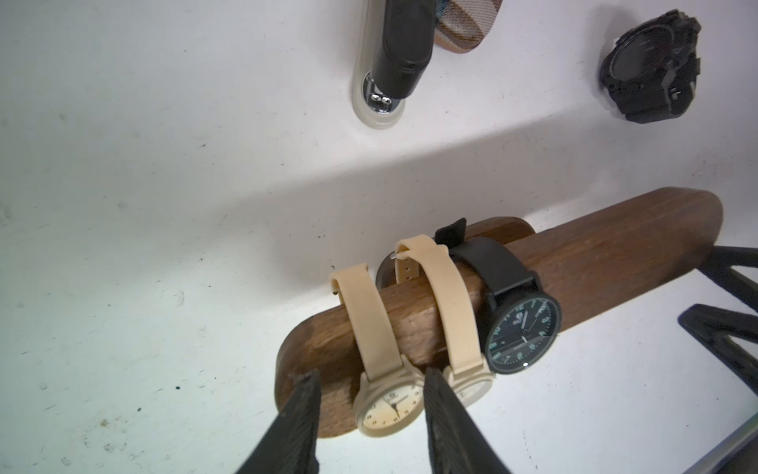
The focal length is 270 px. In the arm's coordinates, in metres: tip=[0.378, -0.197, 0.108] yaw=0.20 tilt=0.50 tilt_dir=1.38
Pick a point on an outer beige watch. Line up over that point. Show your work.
Outer beige watch: at (389, 406)
Spot straight below the gripper: (372, 378)
Error right in the picture ≈ 0.007 m
Error up in the picture ≈ -0.013 m
Picture right, in the arm's axes = (cos(yaw), sin(yaw)) = (cos(0.20), sin(0.20)) = (0.980, 0.199)
Picture up, in the arm's axes = (-sin(yaw), cos(yaw)) = (-0.199, 0.980)
Move = error right × picture right + error up × picture up = 0.007 × (0.980, 0.199) + (-0.013) × (-0.199, 0.980) = (0.009, -0.011) m
New position = tip + move = (0.378, -0.197) + (0.009, -0.011) = (0.387, -0.208) m
Length of the move = √(0.009² + (-0.011)²) = 0.014 m
Lined up to begin with (within 0.02 m)? 0.014 < 0.02, so yes
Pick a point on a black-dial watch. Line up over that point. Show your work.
Black-dial watch: at (520, 336)
Spot straight below the gripper: (372, 378)
Error right in the picture ≈ 0.066 m
Error up in the picture ≈ 0.008 m
Picture right, in the arm's axes = (cos(yaw), sin(yaw)) = (cos(0.20), sin(0.20)) = (0.980, 0.199)
Picture up, in the arm's axes = (-sin(yaw), cos(yaw)) = (-0.199, 0.980)
Move = error right × picture right + error up × picture up = 0.066 × (0.980, 0.199) + 0.008 × (-0.199, 0.980) = (0.063, 0.021) m
New position = tip + move = (0.378, -0.197) + (0.063, 0.021) = (0.441, -0.176) m
Length of the move = √(0.063² + 0.021²) = 0.066 m
Lined up to begin with (within 0.02 m)? 0.066 ≥ 0.02, so no
